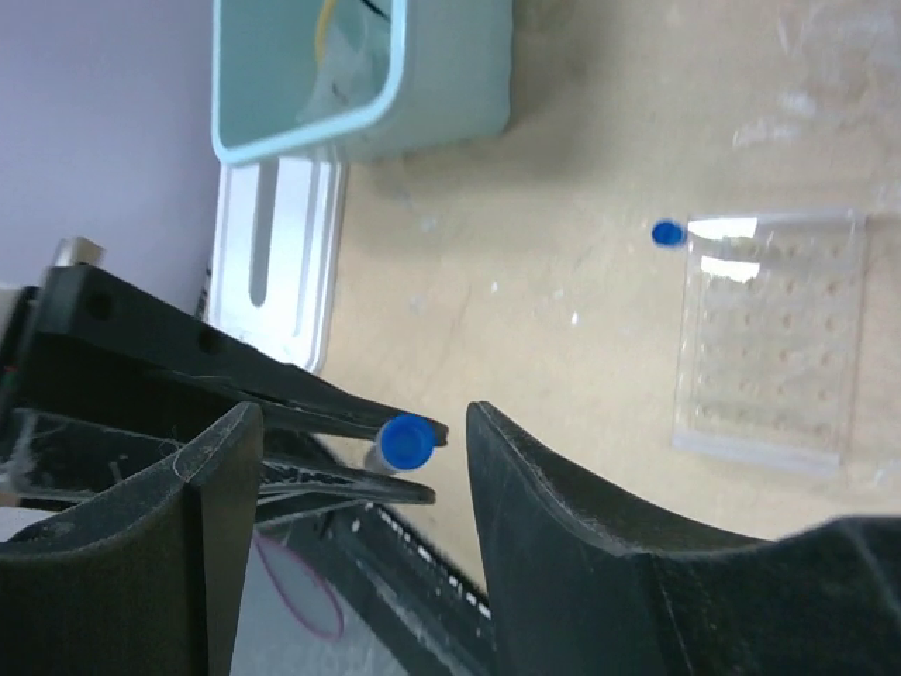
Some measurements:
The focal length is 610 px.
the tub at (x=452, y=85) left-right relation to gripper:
right
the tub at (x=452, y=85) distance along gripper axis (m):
0.288
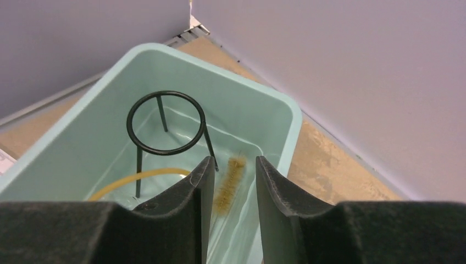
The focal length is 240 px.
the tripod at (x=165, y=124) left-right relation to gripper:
left
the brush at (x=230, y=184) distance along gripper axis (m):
0.081
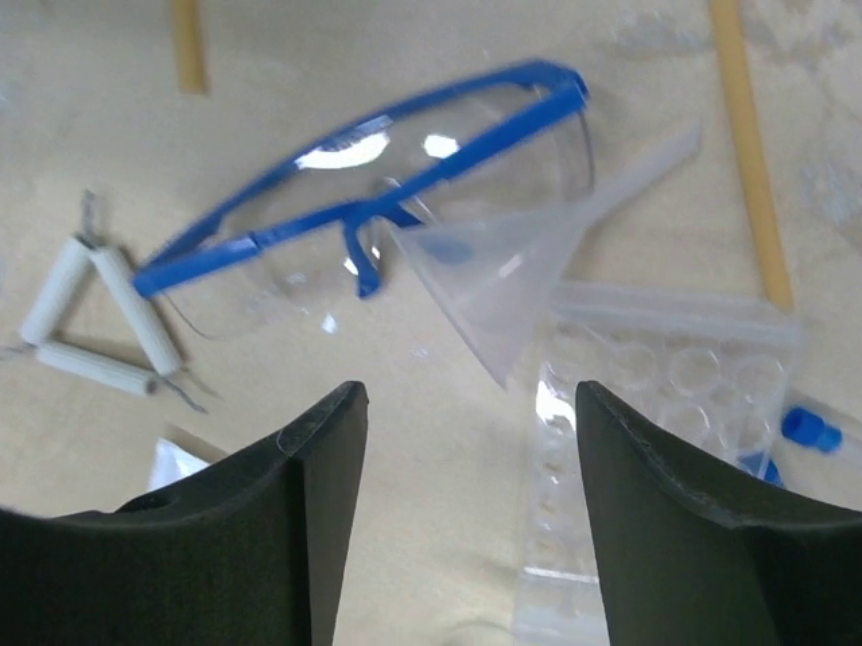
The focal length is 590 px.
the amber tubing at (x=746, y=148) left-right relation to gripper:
right
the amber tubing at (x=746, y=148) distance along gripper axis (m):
0.082
